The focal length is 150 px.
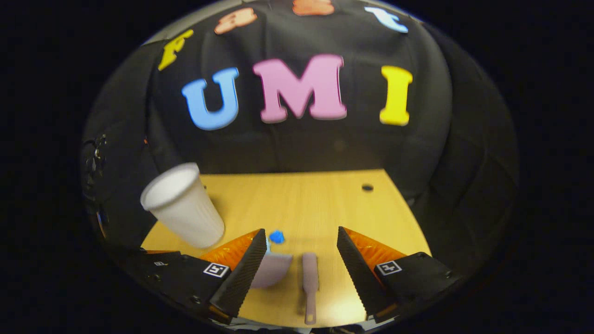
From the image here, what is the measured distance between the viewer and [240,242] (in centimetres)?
10.4

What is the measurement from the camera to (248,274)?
0.080 m

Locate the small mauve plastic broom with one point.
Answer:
(309, 278)

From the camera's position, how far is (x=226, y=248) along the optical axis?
9.1 cm

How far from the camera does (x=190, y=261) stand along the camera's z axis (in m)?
0.058

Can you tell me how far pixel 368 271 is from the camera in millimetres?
64

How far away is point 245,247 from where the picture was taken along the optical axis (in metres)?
0.098

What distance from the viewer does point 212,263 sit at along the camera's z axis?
0.212ft

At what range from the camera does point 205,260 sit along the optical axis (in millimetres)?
64
